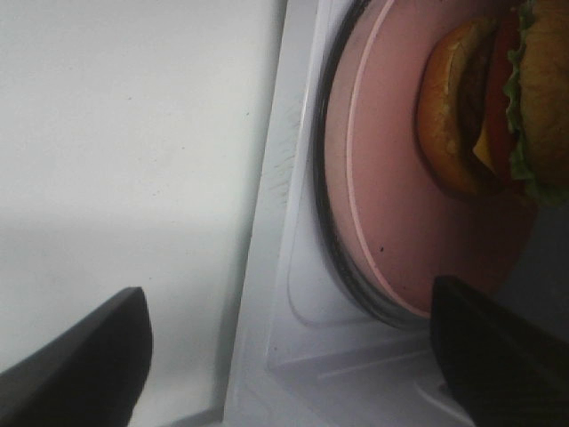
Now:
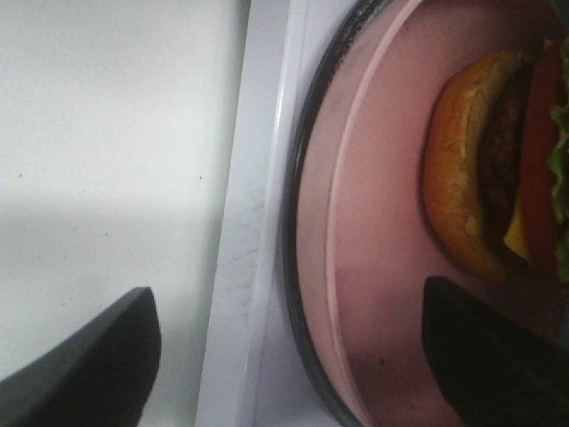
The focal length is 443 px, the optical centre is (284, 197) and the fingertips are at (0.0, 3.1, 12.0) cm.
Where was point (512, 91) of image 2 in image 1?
[484, 44]
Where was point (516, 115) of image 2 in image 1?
[485, 60]
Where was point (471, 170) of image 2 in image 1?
[452, 103]
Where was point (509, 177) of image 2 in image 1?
[478, 106]
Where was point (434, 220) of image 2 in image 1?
[424, 144]
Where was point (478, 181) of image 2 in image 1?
[457, 111]
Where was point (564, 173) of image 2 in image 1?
[516, 97]
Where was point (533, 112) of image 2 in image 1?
[497, 57]
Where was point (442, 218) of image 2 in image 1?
[430, 141]
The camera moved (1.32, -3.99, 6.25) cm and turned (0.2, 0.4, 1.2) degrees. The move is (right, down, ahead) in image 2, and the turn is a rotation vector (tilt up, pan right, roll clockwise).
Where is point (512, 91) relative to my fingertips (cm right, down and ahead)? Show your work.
Match in image 1: (484, 44)
Lens distortion: small
With the camera's turn undone = (484, 44) rotated by (-0.2, -0.4, -1.2) degrees = (477, 42)
Shift in y = 42 - 91 = -49 px
Pixels from centre = 42 - 197 = -155 px
Depth = (focal length * move down - pixels from centre * move ahead) / shift = (443 * (-3.99) - (-155) * 6.25) / (-49) = (-1767.57 - (-968.75)) / (-49) = -798.82 / (-49) = 16.3 cm
Right of the camera = (x - centre x) * depth / focal length = (512 - 284) * 16.3 / 443 = 8.4 cm
Down from the camera = (y - centre y) * depth / focal length = (91 - 197) * 16.3 / 443 = -3.9 cm
From the fingertips = (right, down, depth) - fingertips = (8.4, -3.9, 16.3) - (0.0, 3.1, 12.0) = (8.4, -7.0, 4.3) cm
Between the fingers? no
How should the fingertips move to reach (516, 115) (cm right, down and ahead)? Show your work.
Match in image 1: (485, 60)
Lens distortion: small
With the camera's turn undone = (485, 60) rotated by (-0.2, -0.4, -1.2) degrees = (478, 58)
Shift in y = 58 - 115 = -57 px
Pixels from centre = 58 - 197 = -139 px
Depth = (focal length * move down - pixels from centre * move ahead) / shift = (443 * (-3.99) - (-139) * 6.25) / (-57) = (-1767.57 - (-868.75)) / (-57) = -898.82 / (-57) = 15.8 cm
Right of the camera ~ 8.1 cm
Down from the camera ~ -2.9 cm
From the fingertips = (right, down, depth) - fingertips = (8.1, -2.9, 15.8) - (0.0, 3.1, 12.0) = (8.1, -6.0, 3.8) cm
Between the fingers? no
